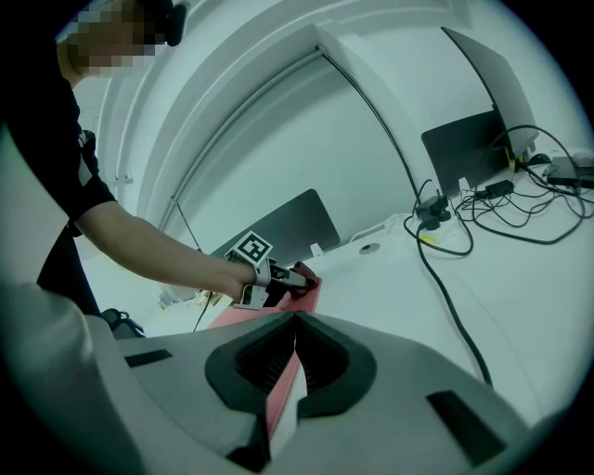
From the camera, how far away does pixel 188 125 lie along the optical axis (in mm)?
680

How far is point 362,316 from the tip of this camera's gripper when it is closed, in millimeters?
169

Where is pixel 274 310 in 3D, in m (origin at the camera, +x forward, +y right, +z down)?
(0.363, -0.060, 0.195)

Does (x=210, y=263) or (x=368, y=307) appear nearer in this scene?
(x=368, y=307)

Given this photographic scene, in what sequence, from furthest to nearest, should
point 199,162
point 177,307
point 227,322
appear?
point 177,307 > point 199,162 > point 227,322

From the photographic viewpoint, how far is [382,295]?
21.9cm

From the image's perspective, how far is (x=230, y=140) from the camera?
0.837 metres

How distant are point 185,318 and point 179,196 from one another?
1238mm

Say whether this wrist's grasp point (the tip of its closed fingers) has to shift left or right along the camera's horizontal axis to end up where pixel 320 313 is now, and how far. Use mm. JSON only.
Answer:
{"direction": "right", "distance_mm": 58}

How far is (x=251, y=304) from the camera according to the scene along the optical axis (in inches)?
10.22

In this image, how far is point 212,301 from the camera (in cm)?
66.9

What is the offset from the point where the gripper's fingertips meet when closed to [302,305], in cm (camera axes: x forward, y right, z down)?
(21.3, 2.2, 10.5)

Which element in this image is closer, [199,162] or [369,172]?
[369,172]

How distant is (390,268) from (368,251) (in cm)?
12.5

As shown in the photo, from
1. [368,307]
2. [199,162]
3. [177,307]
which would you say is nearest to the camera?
[368,307]

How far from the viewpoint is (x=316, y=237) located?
21.70 inches

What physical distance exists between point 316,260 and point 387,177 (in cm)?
56.1

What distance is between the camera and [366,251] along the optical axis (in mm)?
398

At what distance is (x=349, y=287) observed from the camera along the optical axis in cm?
29.5

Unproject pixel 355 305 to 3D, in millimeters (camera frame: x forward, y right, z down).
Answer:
(235, 111, 121)

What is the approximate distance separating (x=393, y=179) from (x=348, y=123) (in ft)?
1.219

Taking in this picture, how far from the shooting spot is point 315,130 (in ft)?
2.136

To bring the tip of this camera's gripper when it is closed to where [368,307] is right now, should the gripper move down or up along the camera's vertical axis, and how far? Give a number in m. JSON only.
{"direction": "down", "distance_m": 0.064}

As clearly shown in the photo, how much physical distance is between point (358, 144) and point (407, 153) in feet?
0.809

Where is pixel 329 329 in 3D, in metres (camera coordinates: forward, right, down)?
(0.074, 0.020, 0.053)

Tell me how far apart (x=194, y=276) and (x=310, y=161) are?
2.480 ft

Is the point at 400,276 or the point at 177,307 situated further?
the point at 177,307
